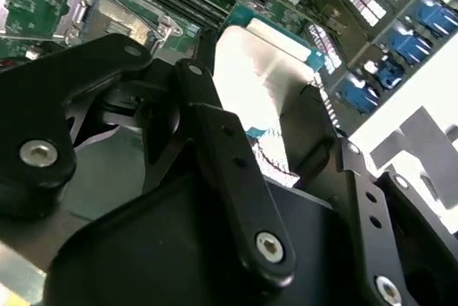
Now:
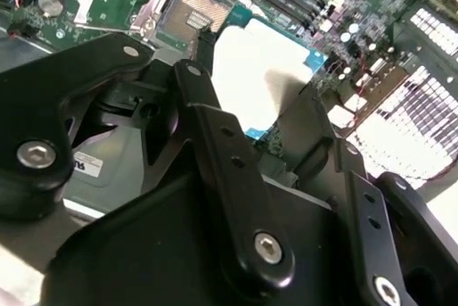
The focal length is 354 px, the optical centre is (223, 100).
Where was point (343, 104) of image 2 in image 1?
hidden
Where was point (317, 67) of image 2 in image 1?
moved
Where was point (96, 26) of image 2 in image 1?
[26, 34]
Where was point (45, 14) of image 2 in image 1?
out of view
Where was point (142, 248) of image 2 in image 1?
on the gripper
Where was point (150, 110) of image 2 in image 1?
on the gripper
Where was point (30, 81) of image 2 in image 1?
on the gripper
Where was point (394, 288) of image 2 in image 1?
on the gripper
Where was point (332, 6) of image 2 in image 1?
hidden
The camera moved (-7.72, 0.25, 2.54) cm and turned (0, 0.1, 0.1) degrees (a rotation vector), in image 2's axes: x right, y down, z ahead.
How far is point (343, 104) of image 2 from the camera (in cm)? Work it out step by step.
In image 1: hidden, so can't triangulate
Depth ≈ 31.1 cm
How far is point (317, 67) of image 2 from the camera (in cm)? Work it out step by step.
In image 1: it moved, so can't triangulate
Depth ≈ 15.2 cm
